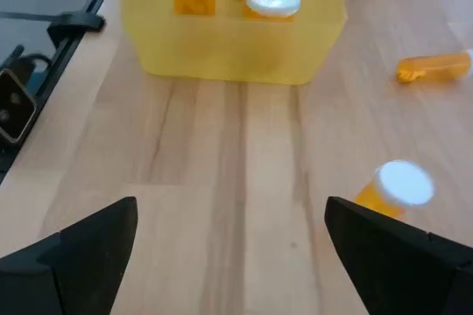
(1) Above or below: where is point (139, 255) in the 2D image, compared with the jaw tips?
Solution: below
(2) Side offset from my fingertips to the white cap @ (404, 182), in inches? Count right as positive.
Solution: 3.7
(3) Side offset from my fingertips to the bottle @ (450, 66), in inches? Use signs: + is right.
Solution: 8.7
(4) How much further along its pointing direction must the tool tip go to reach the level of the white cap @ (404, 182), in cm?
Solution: 3.6
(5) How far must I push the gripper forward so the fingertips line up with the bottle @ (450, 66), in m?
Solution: 0.183
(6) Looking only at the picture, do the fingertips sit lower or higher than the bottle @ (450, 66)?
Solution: lower
